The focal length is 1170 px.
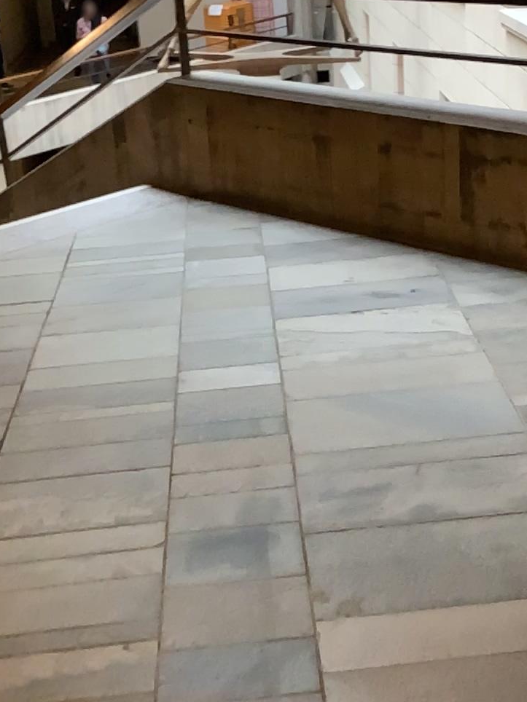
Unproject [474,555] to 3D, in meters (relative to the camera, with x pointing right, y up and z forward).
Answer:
(0.44, -0.43, 2.47)

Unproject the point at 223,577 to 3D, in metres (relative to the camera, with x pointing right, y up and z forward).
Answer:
(-0.08, -0.47, 2.48)

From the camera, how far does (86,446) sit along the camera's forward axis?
10.1ft

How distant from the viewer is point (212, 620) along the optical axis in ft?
7.72

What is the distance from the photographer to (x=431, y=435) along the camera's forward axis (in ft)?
9.68

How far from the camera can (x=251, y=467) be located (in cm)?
289

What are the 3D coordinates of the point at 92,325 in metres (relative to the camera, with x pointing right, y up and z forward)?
(-0.55, 0.08, 3.81)

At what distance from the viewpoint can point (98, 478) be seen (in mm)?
2907

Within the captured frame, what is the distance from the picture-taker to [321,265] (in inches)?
163

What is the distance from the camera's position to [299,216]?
4660 mm

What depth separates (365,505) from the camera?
2.68 meters

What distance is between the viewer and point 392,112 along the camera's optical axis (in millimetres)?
4213
